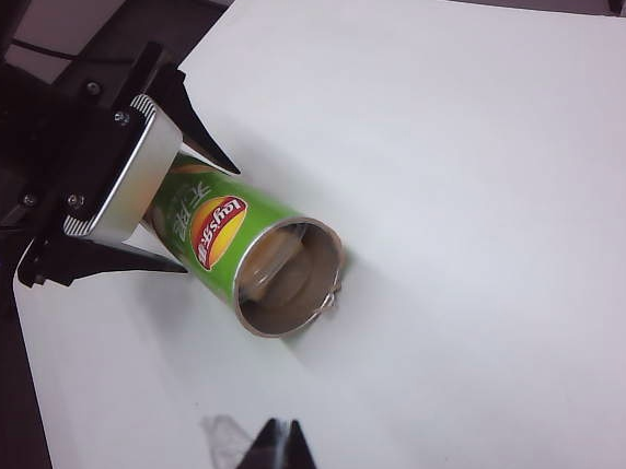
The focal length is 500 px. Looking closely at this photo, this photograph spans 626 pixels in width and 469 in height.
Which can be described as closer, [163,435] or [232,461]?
[232,461]

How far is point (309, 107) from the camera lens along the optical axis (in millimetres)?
406

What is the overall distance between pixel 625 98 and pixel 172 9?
9.534ft

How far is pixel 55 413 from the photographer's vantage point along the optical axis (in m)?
0.39

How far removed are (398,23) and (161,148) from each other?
0.775ft

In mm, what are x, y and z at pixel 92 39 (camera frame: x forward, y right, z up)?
(3167, -1373, 1215)

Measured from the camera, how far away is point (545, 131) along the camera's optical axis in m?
0.27

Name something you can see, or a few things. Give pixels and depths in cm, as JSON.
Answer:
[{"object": "desk", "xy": [464, 192], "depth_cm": 28.0}, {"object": "tub", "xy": [219, 230], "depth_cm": 26.0}]

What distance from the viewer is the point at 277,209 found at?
10.41 inches

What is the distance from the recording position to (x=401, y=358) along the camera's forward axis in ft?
0.83

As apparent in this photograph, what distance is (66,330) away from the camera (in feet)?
1.46

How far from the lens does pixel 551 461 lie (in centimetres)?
19.4

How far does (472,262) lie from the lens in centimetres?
25.6

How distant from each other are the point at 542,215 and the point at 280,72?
29.2 cm

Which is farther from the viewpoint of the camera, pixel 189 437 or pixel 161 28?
pixel 161 28

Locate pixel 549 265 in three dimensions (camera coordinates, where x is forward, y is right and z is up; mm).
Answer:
(232, 112, -14)

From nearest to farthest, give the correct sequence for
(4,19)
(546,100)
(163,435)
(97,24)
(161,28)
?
(4,19)
(546,100)
(163,435)
(161,28)
(97,24)

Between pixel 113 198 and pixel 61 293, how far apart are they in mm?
282
